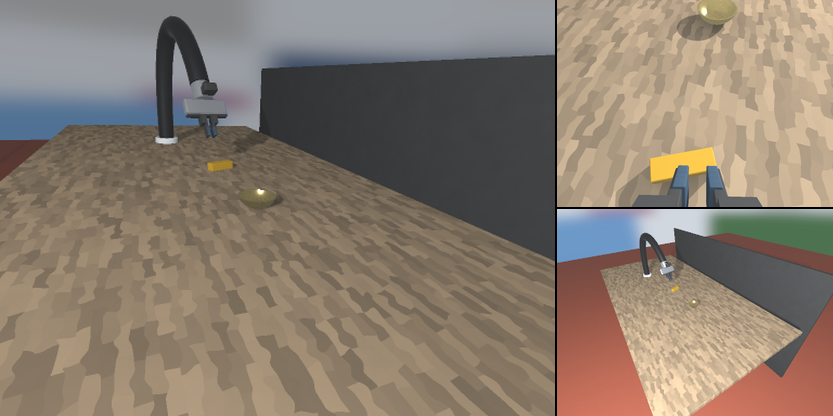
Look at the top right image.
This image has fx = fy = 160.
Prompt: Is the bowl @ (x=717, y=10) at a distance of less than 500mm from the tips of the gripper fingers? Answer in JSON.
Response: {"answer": true}

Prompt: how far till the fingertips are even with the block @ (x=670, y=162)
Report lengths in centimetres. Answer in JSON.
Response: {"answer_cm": 7.7}

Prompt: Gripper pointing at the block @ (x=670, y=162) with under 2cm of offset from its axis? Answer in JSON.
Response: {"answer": false}

